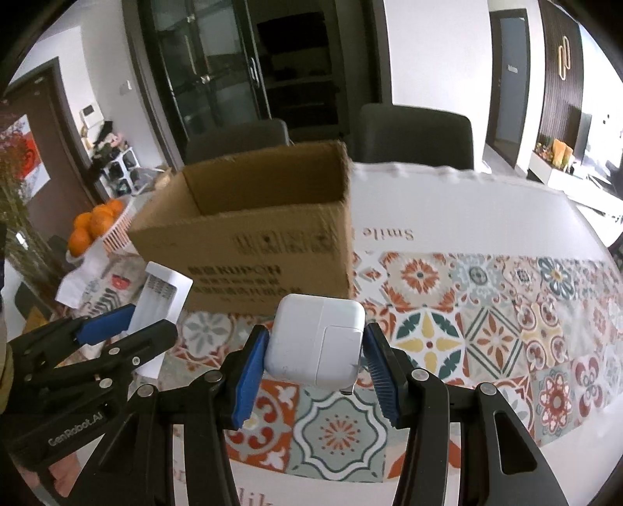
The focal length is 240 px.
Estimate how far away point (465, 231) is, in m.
0.342
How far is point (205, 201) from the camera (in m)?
0.327
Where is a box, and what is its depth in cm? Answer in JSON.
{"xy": [253, 249], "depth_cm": 19.5}
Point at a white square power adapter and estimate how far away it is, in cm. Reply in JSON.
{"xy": [317, 343], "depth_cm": 10.6}
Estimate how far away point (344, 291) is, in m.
0.232
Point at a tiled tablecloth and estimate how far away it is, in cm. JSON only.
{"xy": [486, 311], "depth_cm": 24.6}
